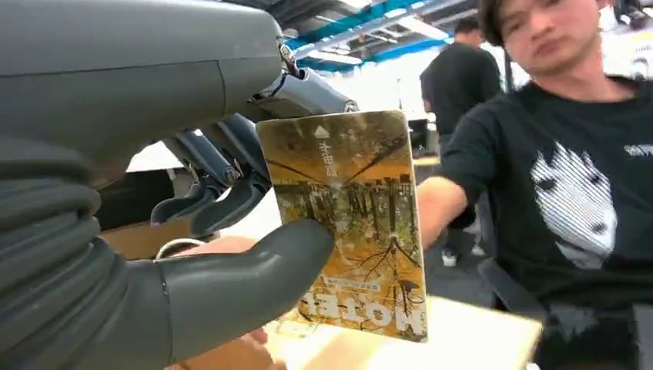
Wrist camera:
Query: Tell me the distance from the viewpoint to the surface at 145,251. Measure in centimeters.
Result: 69.0
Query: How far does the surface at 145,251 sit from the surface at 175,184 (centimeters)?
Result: 15.7
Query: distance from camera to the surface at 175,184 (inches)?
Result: 29.5
